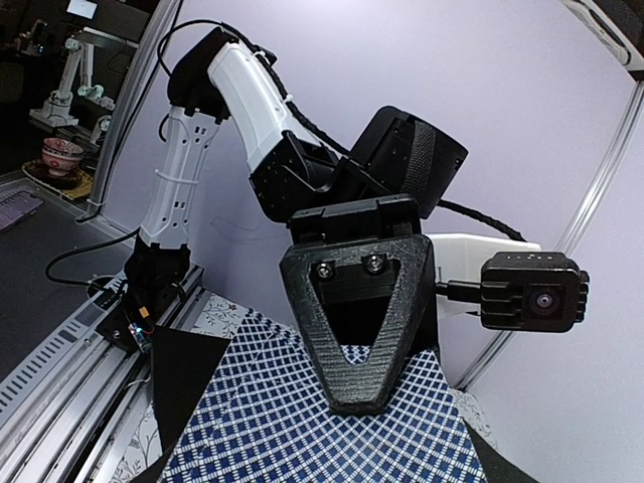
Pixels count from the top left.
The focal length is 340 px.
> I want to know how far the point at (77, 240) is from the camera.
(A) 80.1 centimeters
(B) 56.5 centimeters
(B) 56.5 centimeters
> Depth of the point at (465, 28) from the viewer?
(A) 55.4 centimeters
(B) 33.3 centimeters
(A) 55.4 centimeters
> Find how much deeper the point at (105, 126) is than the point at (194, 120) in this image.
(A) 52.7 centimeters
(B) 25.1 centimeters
(A) 52.7 centimeters
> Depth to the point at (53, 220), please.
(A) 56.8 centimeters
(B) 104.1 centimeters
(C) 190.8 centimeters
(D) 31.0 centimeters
(A) 56.8 centimeters
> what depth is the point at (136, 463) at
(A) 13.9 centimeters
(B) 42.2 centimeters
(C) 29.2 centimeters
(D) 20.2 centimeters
(C) 29.2 centimeters
